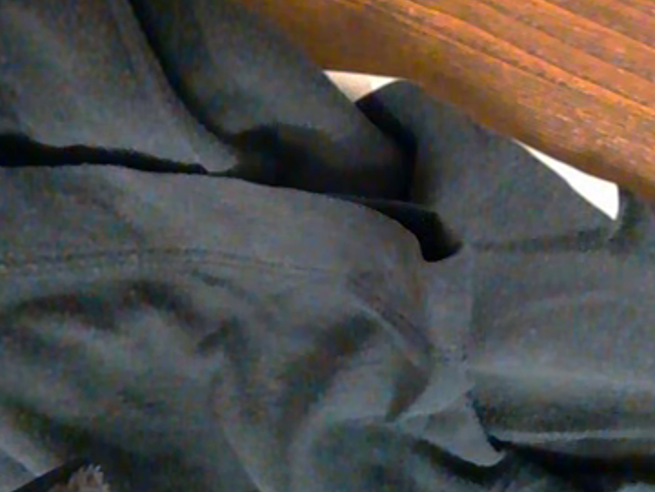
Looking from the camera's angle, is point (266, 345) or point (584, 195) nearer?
point (584, 195)

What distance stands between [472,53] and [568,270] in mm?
62

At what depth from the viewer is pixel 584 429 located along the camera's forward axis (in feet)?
0.53

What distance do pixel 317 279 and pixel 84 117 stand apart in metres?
0.07

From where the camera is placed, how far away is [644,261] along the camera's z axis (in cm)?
15.1

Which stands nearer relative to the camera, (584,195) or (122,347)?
(584,195)

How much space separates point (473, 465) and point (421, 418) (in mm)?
23

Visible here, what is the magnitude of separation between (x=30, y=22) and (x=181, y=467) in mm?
124

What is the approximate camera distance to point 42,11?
15.4cm

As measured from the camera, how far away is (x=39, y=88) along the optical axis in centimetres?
15.8

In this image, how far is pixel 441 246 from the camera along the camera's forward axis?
156 millimetres

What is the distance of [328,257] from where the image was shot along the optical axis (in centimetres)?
15.7

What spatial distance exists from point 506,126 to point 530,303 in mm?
48

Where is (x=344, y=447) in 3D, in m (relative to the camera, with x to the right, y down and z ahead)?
(0.005, 0.059, 0.171)

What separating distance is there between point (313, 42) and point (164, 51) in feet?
0.12

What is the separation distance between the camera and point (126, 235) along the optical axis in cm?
16.4

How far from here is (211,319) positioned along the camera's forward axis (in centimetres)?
16.8

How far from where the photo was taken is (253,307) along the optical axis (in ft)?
0.55

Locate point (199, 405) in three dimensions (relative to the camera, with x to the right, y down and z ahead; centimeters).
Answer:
(-3.6, 4.6, 17.3)

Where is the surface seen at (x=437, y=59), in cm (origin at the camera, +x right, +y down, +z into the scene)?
(2.8, -4.7, 15.0)
